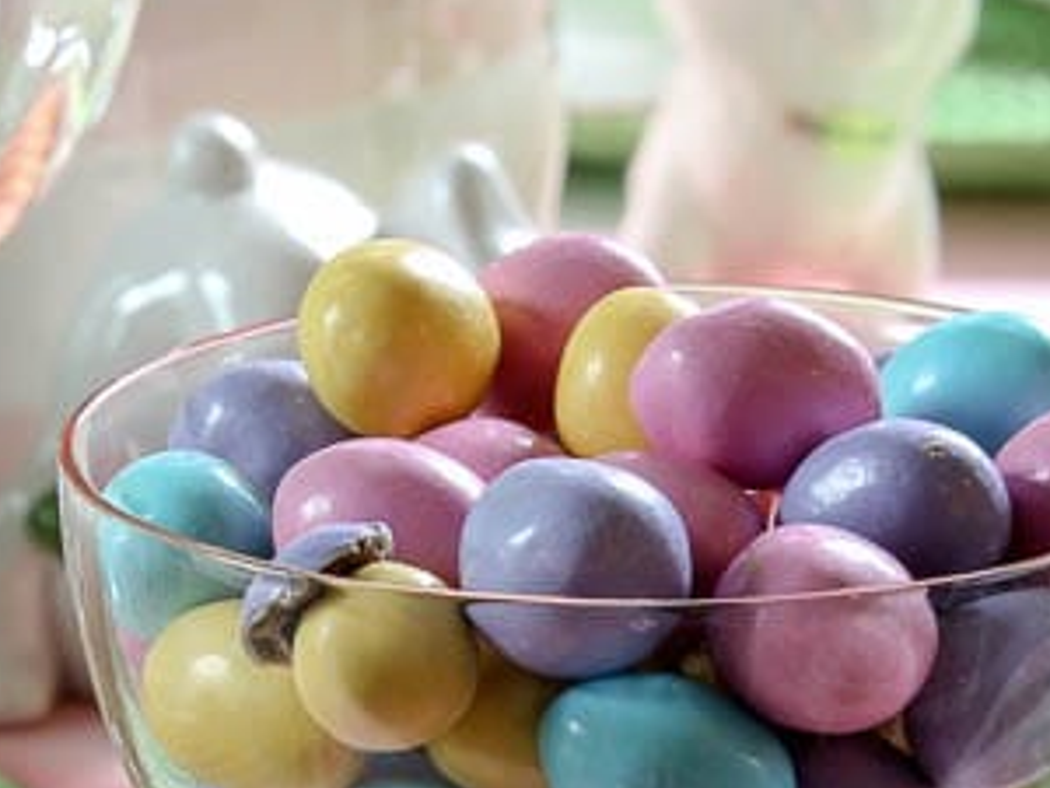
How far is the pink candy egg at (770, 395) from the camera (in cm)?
57.7
